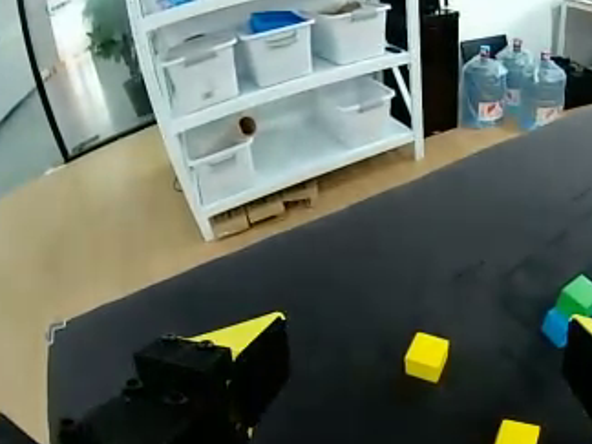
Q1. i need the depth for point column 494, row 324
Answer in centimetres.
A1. 32.9

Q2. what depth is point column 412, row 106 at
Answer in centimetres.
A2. 174.9

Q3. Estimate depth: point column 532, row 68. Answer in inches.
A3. 67.6

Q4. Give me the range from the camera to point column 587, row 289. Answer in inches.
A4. 10.2

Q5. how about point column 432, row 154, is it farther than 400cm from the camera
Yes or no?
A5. No

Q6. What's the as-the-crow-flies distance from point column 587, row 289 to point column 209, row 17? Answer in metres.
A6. 1.855

